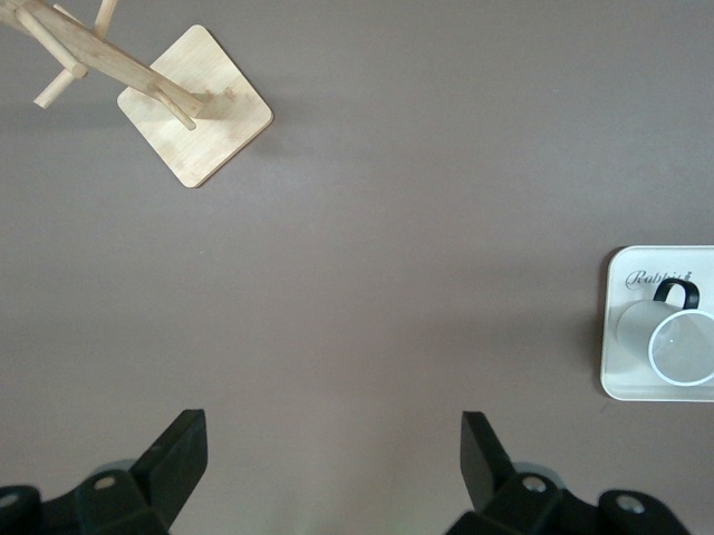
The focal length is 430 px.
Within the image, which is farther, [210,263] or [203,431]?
[210,263]

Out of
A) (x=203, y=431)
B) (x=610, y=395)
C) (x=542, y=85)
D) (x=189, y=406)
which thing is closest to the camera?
(x=203, y=431)

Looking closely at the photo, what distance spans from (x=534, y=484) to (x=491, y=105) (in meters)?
0.567

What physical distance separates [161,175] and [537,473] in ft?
2.083

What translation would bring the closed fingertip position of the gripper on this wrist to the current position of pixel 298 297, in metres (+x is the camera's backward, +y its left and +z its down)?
(-0.464, 0.080, -0.026)

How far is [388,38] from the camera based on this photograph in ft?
1.890

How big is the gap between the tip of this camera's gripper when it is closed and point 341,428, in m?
0.517

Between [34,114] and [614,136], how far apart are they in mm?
811

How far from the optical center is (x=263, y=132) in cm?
60.1

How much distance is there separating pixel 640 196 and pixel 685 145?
0.085m

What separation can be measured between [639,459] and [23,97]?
103.7 cm

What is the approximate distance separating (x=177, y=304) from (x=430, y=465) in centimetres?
44.9

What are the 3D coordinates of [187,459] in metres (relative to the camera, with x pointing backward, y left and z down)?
(-0.135, 0.054, 0.059)

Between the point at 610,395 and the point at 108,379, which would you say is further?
the point at 108,379

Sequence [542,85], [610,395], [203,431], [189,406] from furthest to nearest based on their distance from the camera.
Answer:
[189,406]
[610,395]
[542,85]
[203,431]

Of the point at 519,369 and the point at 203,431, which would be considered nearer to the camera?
the point at 203,431

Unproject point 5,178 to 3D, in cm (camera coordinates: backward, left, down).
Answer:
(-62.8, 52.1, -13.7)

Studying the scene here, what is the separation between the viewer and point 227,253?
0.626m

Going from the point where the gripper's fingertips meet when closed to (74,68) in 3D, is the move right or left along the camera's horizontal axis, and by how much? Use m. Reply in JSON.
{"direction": "left", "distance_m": 0.169}

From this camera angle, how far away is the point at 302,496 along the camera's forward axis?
0.670 m

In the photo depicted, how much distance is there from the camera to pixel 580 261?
23.67 inches

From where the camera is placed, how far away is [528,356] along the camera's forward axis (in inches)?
24.48

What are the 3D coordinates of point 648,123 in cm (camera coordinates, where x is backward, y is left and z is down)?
(-57.2, -38.5, -19.9)

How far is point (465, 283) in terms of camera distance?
2.012 ft

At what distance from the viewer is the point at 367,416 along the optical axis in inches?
25.46

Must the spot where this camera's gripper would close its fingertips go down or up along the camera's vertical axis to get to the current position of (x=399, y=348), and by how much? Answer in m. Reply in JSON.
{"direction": "down", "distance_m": 0.049}

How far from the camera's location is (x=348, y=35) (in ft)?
1.897
